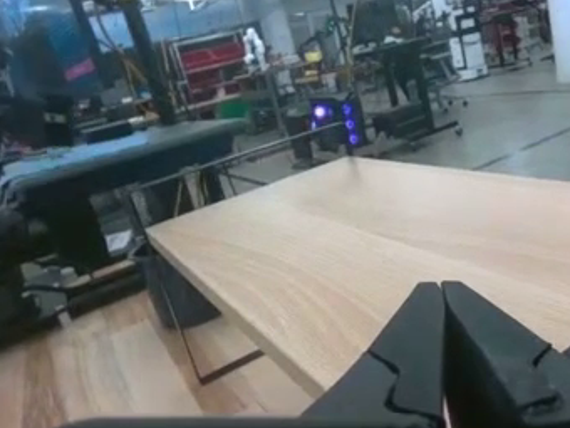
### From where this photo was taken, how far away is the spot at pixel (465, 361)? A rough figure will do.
The depth is 8 centimeters.

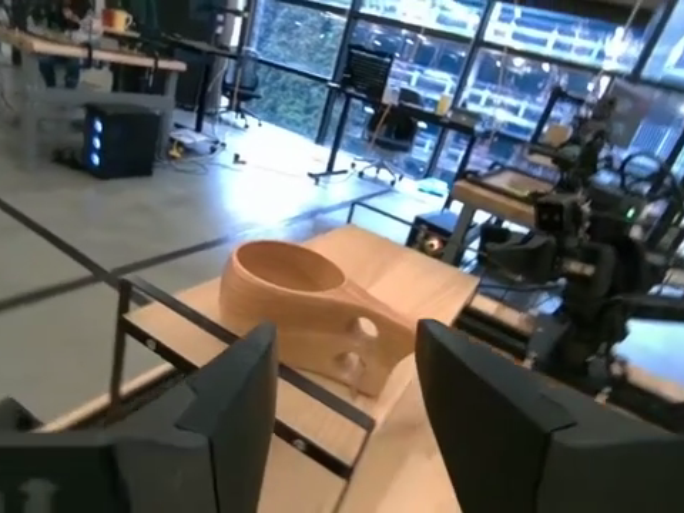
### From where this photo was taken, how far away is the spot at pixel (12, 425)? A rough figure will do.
The depth is 60 centimeters.

